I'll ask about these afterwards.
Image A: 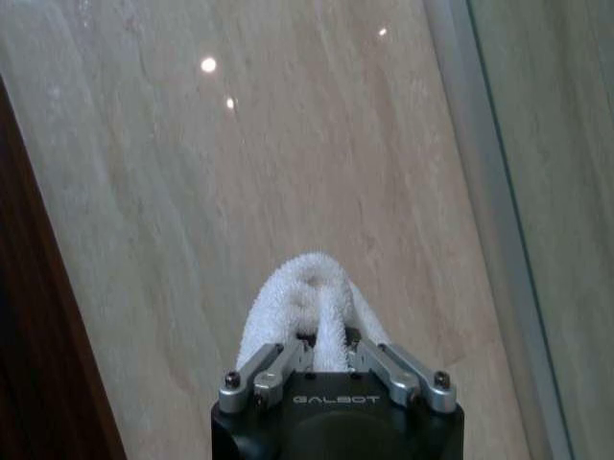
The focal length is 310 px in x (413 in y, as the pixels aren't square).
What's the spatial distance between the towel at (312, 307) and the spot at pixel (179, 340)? 26.6 cm
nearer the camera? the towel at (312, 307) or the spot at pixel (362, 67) The towel at (312, 307)
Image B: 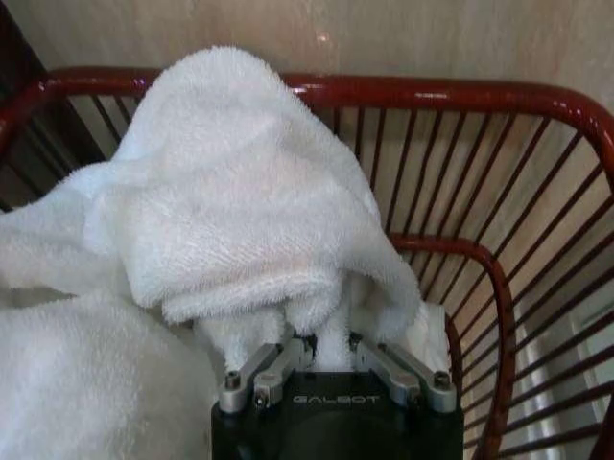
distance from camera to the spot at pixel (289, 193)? 16.5 cm
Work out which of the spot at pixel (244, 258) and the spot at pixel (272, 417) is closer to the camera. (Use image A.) The spot at pixel (272, 417)
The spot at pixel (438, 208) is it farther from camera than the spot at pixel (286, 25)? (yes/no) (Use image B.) Yes
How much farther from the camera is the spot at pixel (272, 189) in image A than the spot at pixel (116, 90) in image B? 15.2 cm
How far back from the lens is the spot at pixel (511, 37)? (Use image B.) 18.8 cm
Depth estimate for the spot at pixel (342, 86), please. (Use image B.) 21.3 cm
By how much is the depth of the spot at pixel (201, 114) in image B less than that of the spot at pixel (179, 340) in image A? 19.2 cm
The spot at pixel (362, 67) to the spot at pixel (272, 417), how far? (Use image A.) 34.9 cm
